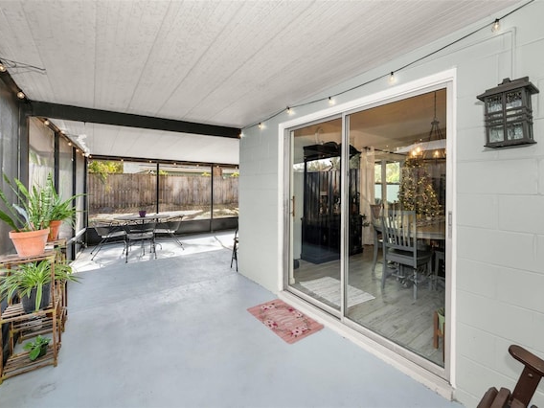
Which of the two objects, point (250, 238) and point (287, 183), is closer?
point (287, 183)

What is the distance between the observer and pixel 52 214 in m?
2.19

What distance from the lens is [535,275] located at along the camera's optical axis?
135 centimetres

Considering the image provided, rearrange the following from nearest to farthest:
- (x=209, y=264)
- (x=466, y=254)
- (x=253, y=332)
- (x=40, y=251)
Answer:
1. (x=466, y=254)
2. (x=40, y=251)
3. (x=253, y=332)
4. (x=209, y=264)

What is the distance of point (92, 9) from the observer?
1.43m

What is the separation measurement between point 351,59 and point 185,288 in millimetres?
3215

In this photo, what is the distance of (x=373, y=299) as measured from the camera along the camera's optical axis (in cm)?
299

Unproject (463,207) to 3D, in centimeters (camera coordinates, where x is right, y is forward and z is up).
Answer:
(119, 162, -2)

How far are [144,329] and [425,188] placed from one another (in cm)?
371

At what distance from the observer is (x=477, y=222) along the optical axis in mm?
1560

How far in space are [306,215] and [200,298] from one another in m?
1.84

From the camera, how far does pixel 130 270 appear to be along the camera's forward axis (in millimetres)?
4309

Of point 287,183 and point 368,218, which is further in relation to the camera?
point 368,218

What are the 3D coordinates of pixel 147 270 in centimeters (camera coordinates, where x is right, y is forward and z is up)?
(-200, 432, -108)

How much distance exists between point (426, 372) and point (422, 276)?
1.72 m

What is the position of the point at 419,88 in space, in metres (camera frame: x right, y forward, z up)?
(1.06, 1.87, 0.82)

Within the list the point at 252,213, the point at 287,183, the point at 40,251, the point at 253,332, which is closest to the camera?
the point at 40,251

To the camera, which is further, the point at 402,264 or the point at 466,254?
the point at 402,264

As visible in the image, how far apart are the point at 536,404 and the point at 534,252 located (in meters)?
0.80

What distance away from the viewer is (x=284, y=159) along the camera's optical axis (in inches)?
128

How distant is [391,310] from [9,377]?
3186mm

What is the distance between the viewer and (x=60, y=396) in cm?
170

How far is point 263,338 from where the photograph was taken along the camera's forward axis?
2.35m
